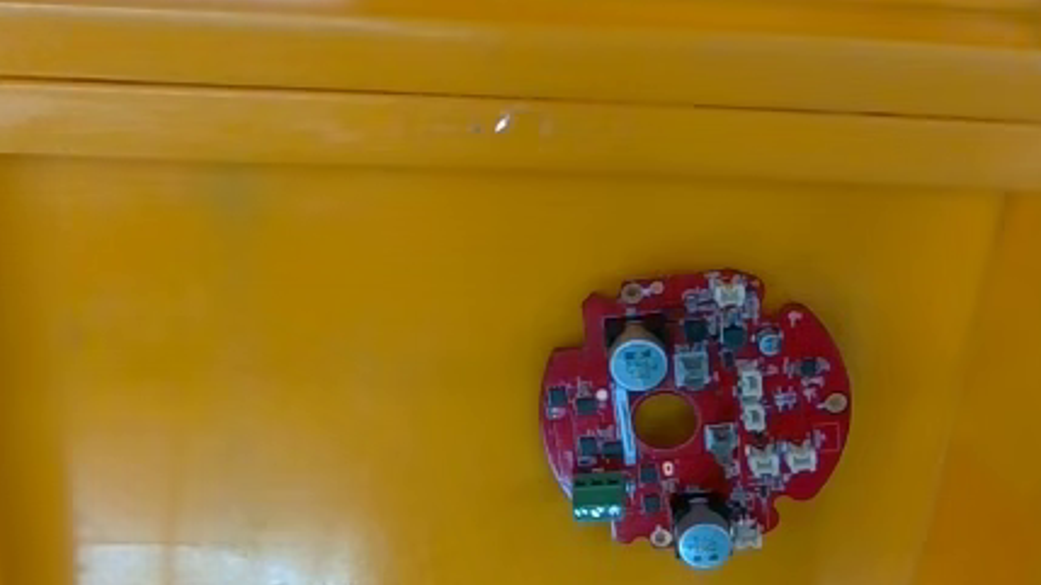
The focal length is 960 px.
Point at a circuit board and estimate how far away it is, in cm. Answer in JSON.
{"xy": [753, 409], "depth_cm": 27.7}
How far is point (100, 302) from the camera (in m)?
0.27
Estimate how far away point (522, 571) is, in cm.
31.0
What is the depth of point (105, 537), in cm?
29.6
